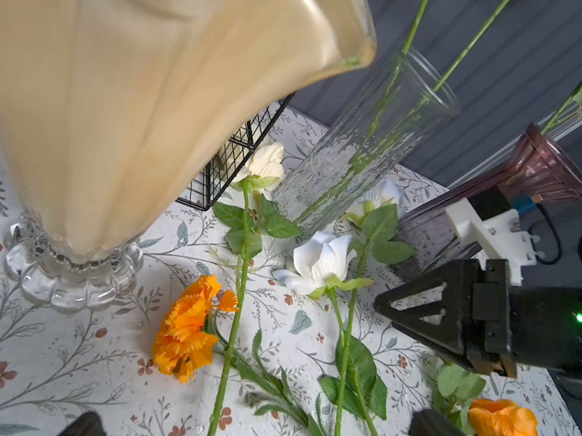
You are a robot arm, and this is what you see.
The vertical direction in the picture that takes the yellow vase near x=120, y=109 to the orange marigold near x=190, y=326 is down.
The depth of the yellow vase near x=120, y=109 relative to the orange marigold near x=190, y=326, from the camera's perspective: closer.
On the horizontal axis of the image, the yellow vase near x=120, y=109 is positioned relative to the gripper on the left.
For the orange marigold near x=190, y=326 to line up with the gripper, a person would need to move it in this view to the right.
